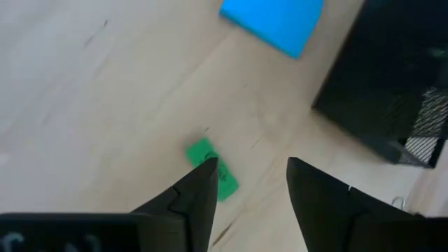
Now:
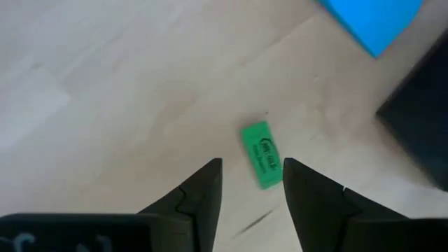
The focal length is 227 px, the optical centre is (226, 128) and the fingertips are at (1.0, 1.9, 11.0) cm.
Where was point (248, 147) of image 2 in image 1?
[195, 163]
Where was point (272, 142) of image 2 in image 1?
[217, 155]
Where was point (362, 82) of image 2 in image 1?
[291, 83]
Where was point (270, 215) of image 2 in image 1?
[233, 228]
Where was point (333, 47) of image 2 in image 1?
[255, 57]
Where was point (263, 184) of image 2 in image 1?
[219, 195]
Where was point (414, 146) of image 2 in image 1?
[354, 129]
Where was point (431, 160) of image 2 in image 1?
[372, 138]
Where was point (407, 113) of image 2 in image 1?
[338, 101]
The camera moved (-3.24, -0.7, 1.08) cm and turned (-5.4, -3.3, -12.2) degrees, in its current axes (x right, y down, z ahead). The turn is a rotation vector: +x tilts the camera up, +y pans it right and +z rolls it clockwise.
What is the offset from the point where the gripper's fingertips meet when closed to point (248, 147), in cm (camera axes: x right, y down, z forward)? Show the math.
Match in image 1: (195, 163)
Lens distortion: small
With the camera's turn undone = (195, 163) rotated by (5.4, 3.3, 12.2) degrees = (204, 136)
Disparity in x = 204 - 248 = -44 px
Pixels from centre = 204 - 226 = -22 px
Depth = (focal length * move right - pixels from centre * move ahead) / disparity = (227 * (-3.24) - (-22) * 1.08) / (-44) = (-735.48 - (-23.76)) / (-44) = -711.72 / (-44) = 16.2 cm
Right of the camera = (x - centre x) * depth / focal length = (248 - 226) * 16.2 / 227 = 1.6 cm
Down from the camera = (y - centre y) * depth / focal length = (147 - 128) * 16.2 / 227 = 1.4 cm
Offset = (right, down, depth) - fingertips = (1.6, 1.4, 16.2) - (1.0, 1.9, 11.0) = (0.6, -0.5, 5.2) cm
Between the fingers? no
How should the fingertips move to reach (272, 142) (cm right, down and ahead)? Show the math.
Match in image 1: (217, 155)
Lens distortion: small
With the camera's turn undone = (217, 155) rotated by (5.4, 3.3, 12.2) degrees = (227, 133)
Disparity in x = 227 - 272 = -45 px
Pixels from centre = 227 - 226 = 1 px
Depth = (focal length * move right - pixels from centre * move ahead) / disparity = (227 * (-3.24) - 1 * 1.08) / (-45) = (-735.48 - 1.08) / (-45) = -736.56 / (-45) = 16.4 cm
Right of the camera = (x - centre x) * depth / focal length = (272 - 226) * 16.4 / 227 = 3.3 cm
Down from the camera = (y - centre y) * depth / focal length = (142 - 128) * 16.4 / 227 = 1.0 cm
Offset = (right, down, depth) - fingertips = (3.3, 1.0, 16.4) - (1.0, 1.9, 11.0) = (2.3, -0.9, 5.4) cm
Between the fingers? no
